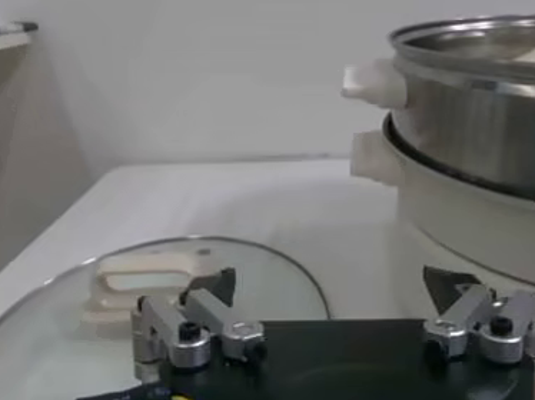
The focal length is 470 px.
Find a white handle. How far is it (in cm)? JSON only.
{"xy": [374, 82], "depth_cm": 33.1}
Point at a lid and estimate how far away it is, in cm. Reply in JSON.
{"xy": [49, 357], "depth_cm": 36.8}
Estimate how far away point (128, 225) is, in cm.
57.3
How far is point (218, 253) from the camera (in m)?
0.494
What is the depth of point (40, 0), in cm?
68.3
